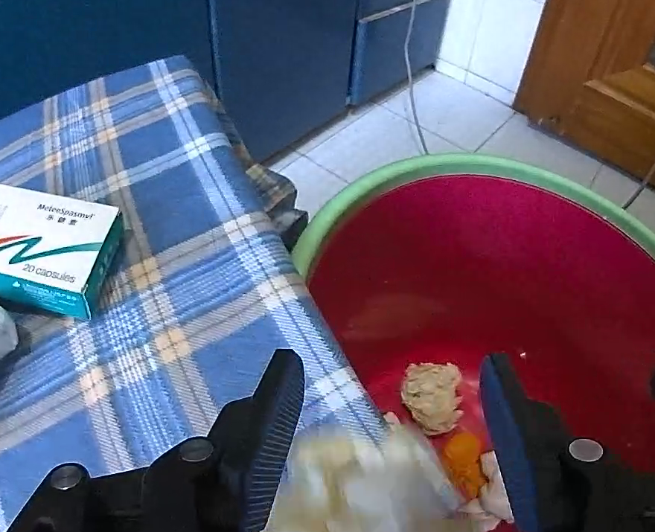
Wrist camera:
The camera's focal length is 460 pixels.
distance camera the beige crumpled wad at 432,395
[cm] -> approx. 39.7 centimetres
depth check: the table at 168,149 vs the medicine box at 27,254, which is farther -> the table
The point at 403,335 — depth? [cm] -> approx. 39.5 centimetres
